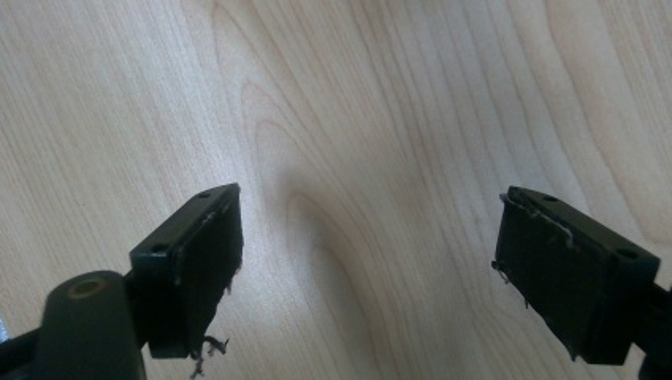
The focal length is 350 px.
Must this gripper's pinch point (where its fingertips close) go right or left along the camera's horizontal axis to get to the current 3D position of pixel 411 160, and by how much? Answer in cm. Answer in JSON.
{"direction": "right", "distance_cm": 2.0}

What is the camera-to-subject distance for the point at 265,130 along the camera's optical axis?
129 millimetres

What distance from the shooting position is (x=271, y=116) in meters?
0.129

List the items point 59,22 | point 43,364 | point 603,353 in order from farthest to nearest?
1. point 59,22
2. point 603,353
3. point 43,364

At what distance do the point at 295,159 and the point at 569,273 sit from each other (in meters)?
0.091

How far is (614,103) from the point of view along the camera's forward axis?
12.7cm

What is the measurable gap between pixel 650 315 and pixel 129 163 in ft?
0.509

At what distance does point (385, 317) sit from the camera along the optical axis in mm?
133

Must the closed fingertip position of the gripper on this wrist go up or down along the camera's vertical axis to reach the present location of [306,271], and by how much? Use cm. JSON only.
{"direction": "down", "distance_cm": 2.5}

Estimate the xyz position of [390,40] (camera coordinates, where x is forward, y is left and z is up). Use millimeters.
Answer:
(126, -20, 55)

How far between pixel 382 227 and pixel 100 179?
0.109 metres

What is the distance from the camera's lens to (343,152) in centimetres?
12.9

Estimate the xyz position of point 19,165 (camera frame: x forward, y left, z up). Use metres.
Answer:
(0.131, 0.121, 0.009)

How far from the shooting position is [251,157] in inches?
5.11

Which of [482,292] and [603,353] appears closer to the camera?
[603,353]

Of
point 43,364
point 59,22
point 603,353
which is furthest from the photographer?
point 59,22

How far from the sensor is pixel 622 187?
129 mm

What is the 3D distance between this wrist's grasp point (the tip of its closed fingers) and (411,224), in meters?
0.028

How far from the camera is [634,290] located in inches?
2.45

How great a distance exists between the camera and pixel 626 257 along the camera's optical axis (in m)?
0.062

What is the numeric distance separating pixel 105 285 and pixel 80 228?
9.0cm

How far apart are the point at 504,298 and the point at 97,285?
0.132 m

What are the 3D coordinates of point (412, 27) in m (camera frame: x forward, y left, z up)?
(0.126, -0.028, 0.059)

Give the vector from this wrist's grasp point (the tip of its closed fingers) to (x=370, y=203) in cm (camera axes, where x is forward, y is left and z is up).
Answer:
(1.8, -0.4, 0.1)

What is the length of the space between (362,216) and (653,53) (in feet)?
0.402

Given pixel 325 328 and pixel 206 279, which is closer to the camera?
pixel 206 279

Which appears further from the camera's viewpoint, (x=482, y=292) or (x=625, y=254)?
(x=482, y=292)
